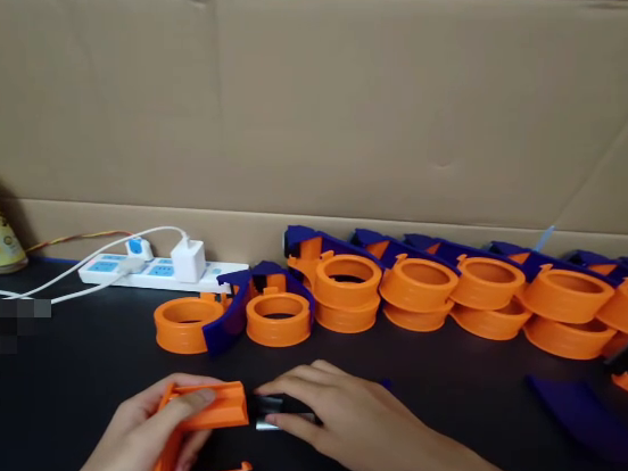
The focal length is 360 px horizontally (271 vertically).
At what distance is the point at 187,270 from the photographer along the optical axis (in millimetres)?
453

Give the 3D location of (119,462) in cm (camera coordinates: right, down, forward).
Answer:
(-11.7, 18.0, 18.2)

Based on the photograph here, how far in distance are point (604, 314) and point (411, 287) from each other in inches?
8.86

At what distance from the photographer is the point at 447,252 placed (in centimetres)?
49.2

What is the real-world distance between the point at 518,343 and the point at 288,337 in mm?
293

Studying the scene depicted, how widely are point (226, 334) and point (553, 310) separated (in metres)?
0.376

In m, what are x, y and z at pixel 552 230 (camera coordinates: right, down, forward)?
(0.312, -0.005, 0.519)

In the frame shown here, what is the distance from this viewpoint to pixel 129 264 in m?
0.473

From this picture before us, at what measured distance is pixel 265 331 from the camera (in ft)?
1.292

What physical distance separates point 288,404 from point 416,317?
234mm

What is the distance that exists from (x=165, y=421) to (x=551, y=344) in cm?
44.1

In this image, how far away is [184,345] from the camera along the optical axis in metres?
0.363

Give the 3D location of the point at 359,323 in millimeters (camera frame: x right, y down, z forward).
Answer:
(56, 144, 438)

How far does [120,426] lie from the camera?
21.2cm

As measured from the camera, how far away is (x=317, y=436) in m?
0.238

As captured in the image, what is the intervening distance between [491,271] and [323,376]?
0.283m

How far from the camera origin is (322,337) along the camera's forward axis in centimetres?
46.5

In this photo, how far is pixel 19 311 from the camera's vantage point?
0.376m
